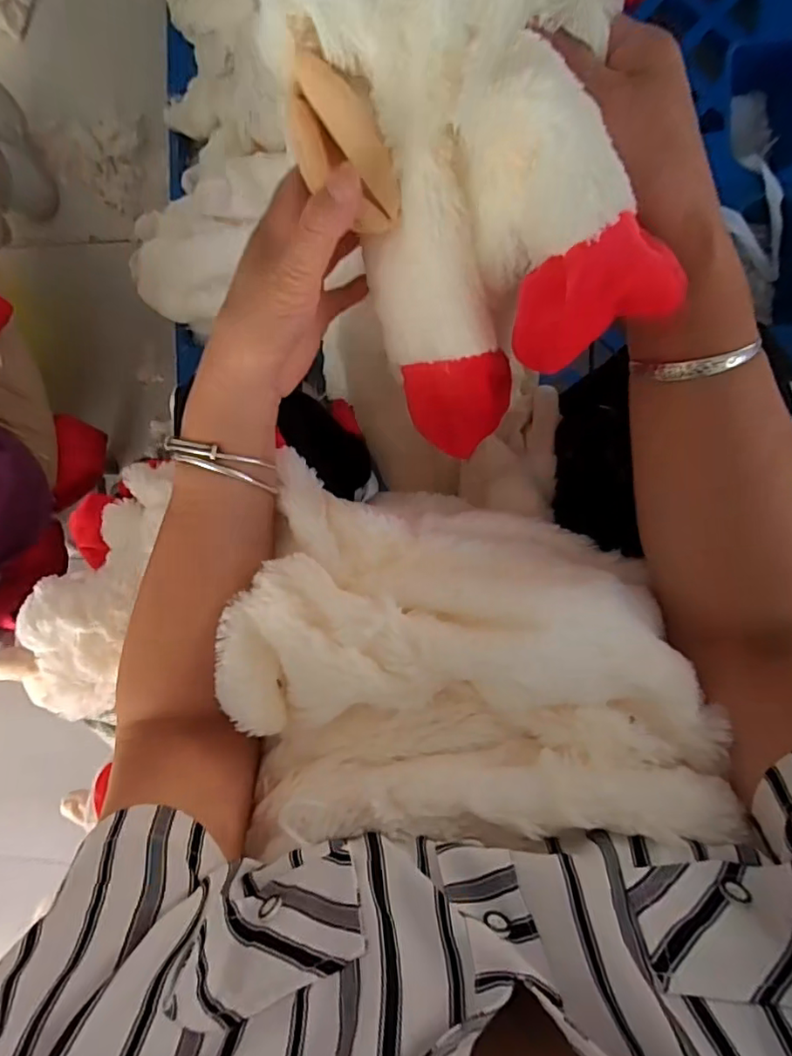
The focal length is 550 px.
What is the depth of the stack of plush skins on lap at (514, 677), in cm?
31.2
